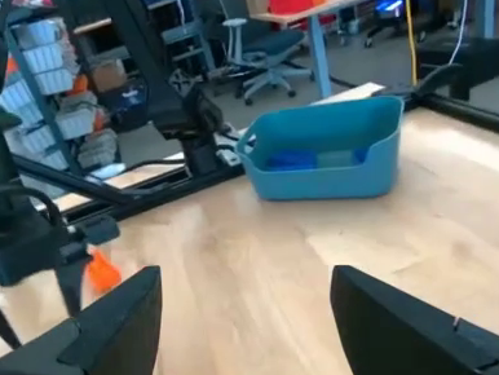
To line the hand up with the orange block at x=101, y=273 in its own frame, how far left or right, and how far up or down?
Left 13.9 centimetres / down 19.6 centimetres

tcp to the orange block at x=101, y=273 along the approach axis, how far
Approx. 35.4 centimetres

